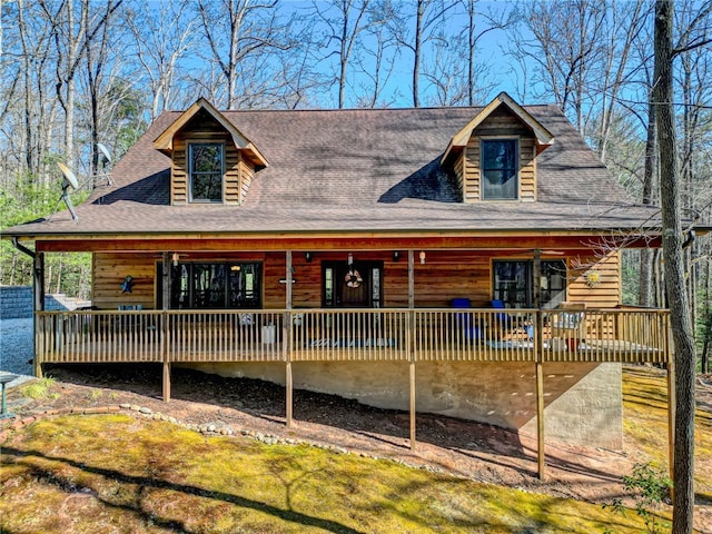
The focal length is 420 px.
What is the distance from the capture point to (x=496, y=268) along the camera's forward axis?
37.0 ft

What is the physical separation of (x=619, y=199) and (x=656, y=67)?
16.7 feet

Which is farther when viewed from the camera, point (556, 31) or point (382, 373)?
point (556, 31)

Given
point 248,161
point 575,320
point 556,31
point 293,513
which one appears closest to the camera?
point 293,513

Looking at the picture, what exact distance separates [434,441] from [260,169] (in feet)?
29.4

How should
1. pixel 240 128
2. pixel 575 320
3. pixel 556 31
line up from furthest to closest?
pixel 556 31, pixel 240 128, pixel 575 320

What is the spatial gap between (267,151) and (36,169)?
62.9 feet

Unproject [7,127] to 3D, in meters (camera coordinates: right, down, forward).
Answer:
(-22.05, -8.83, 26.33)

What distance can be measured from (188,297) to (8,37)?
19780 millimetres

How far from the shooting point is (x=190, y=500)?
588cm

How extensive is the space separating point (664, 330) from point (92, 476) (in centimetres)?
1071

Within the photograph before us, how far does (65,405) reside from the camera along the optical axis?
26.8ft

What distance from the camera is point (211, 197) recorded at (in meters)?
11.3

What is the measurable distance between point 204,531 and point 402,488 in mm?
3337

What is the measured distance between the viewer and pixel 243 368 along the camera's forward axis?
10.8 metres

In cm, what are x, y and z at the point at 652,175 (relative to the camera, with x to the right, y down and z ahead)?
(1275, -395, 1791)

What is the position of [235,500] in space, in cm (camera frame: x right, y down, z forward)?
(-175, 339, 605)

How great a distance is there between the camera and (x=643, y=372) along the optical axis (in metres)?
17.0

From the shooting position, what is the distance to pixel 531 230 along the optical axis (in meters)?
8.62

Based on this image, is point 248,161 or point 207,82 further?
point 207,82

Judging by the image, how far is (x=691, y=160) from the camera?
20453mm

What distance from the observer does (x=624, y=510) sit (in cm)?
762

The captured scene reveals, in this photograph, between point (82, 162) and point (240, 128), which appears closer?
point (240, 128)
